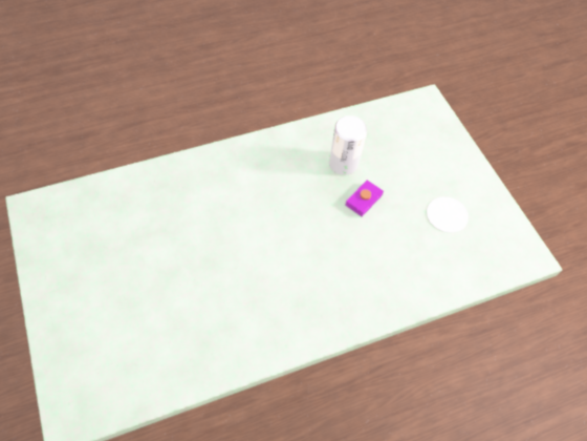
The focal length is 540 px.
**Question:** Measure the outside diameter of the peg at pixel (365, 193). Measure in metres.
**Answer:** 0.02 meters

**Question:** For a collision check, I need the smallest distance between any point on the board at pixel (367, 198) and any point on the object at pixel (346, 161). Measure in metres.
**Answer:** 0.04 meters

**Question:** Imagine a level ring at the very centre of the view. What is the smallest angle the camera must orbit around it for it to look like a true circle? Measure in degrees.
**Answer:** 32 deg

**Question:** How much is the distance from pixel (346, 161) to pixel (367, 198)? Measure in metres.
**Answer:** 0.09 meters

